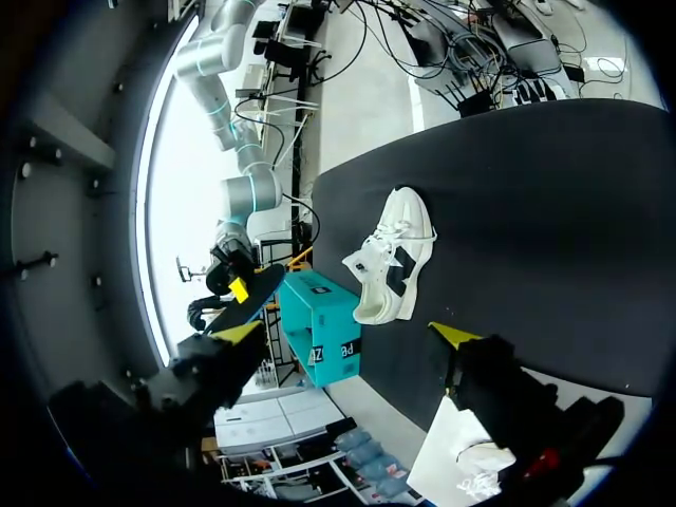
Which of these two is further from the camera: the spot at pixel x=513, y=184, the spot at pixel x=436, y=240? the spot at pixel x=436, y=240
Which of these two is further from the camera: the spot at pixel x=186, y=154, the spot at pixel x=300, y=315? the spot at pixel x=186, y=154
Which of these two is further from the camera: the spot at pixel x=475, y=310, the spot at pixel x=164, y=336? the spot at pixel x=164, y=336
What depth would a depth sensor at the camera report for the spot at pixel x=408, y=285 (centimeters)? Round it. 42 cm
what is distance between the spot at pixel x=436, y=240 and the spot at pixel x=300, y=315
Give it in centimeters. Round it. 75 cm
